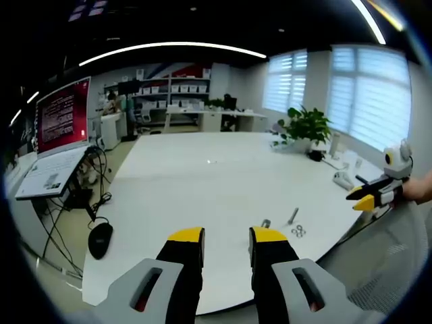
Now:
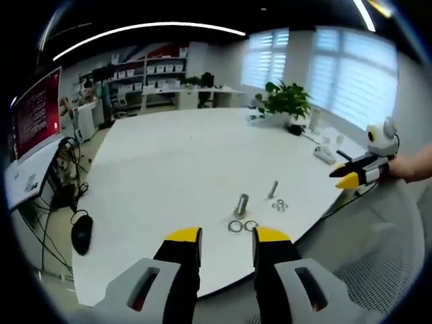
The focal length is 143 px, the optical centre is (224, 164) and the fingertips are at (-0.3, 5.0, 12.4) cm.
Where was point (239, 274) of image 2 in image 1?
[248, 296]
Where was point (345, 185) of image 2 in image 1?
[362, 207]
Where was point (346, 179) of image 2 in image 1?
[362, 202]
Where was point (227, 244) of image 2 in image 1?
[245, 264]
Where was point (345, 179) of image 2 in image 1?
[361, 201]
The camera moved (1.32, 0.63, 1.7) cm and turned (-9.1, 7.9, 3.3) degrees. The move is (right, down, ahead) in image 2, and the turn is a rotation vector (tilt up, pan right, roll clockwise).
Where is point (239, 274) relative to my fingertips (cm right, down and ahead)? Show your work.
Match in image 1: (248, 296)
Lens distortion: too large to triangulate
Depth ≈ 21.3 cm
Right of the camera ≈ 2.9 cm
Down from the camera ≈ 21.0 cm
Offset = (right, down, depth) − fingertips = (2.9, 21.0, 21.3) − (-0.3, 5.0, 12.4) = (3.2, 16.0, 8.9) cm
Between the fingers? no
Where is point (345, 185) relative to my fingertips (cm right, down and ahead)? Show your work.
Match in image 1: (362, 207)
Lens distortion: too large to triangulate
Depth ≈ 19.4 cm
Right of the camera ≈ 22.7 cm
Down from the camera ≈ 3.9 cm
Offset = (right, down, depth) − fingertips = (22.7, 3.9, 19.4) − (-0.3, 5.0, 12.4) = (23.0, -1.1, 7.0) cm
Between the fingers? no
